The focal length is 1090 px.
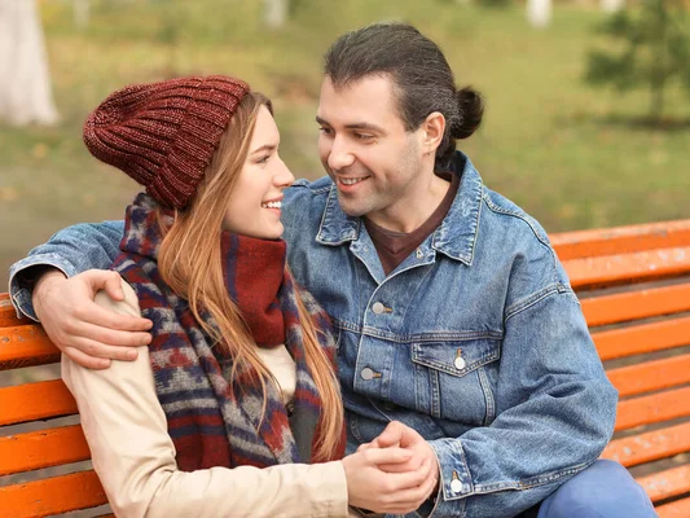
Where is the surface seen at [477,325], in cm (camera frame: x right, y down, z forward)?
(36, 18, 299)

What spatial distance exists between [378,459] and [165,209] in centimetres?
81

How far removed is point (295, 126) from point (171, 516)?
504 inches

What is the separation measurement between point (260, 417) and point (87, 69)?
55.0 feet

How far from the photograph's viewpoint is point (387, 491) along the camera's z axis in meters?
2.51

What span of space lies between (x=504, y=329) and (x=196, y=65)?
16.9m

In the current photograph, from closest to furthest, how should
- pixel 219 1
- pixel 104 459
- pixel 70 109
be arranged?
1. pixel 104 459
2. pixel 70 109
3. pixel 219 1

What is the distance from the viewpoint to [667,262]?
11.9 feet

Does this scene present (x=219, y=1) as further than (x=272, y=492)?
Yes

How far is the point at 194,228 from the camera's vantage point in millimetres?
2632

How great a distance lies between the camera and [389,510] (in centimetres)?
257

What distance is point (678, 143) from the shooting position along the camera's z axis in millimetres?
16281

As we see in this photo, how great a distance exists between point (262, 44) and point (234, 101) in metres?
19.9

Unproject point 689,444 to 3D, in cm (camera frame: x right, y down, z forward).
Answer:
(118, 64, 374)

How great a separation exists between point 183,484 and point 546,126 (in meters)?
16.0

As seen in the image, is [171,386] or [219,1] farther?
[219,1]

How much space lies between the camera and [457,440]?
2821 mm

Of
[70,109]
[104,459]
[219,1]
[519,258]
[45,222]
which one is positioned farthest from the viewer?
[219,1]

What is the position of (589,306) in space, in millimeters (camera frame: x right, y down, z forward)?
(783, 151, 3481)

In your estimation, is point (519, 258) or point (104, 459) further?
point (519, 258)

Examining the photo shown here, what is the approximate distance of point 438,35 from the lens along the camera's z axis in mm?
26382

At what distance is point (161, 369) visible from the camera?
2.49m

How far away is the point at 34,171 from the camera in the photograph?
11.8 metres
